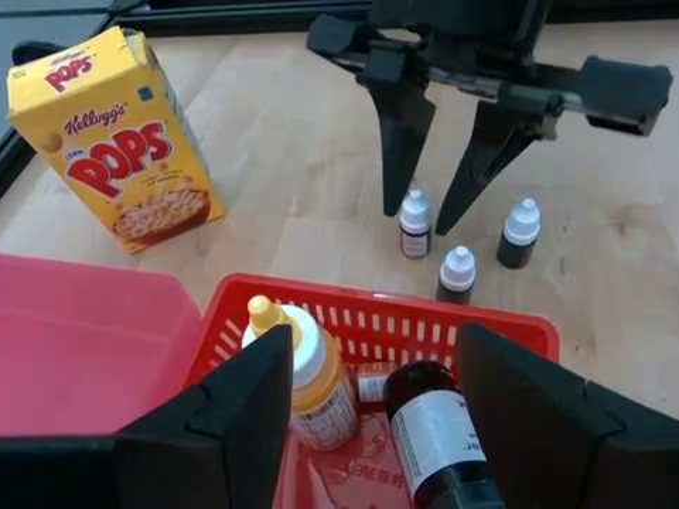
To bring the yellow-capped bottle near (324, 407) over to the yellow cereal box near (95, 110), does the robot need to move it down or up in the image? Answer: up
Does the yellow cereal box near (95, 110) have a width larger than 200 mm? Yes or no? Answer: no
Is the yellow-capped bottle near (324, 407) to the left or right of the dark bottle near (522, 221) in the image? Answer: left
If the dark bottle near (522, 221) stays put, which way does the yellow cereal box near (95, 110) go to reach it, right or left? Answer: right
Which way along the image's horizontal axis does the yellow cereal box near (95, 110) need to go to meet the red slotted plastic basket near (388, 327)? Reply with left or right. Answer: right
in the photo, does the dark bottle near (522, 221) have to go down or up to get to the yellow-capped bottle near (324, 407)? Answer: down
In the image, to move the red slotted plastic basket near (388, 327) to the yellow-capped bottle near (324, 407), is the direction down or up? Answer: down
